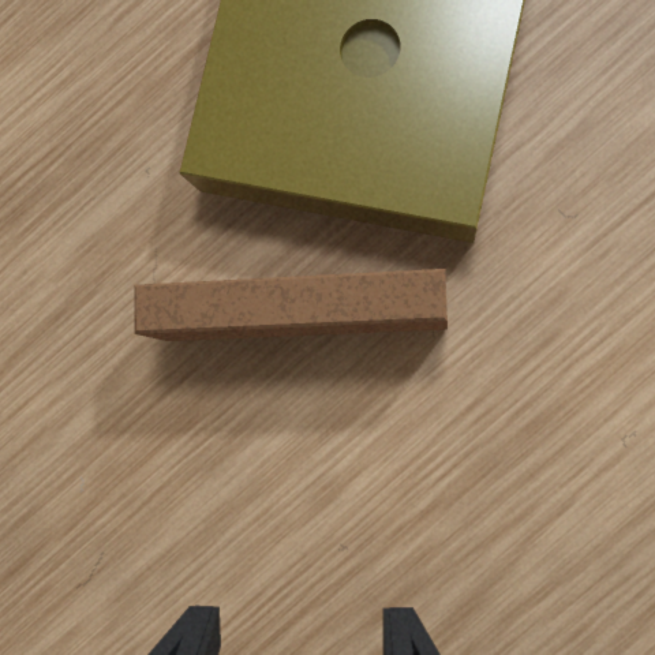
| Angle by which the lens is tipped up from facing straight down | 10 degrees |
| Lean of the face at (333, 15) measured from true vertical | 90 degrees |
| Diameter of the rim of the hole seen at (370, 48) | 1.6 centimeters |
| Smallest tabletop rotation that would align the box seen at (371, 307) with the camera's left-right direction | 2 degrees |
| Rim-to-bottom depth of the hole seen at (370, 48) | 0.3 centimeters |
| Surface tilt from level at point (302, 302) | 0 degrees |
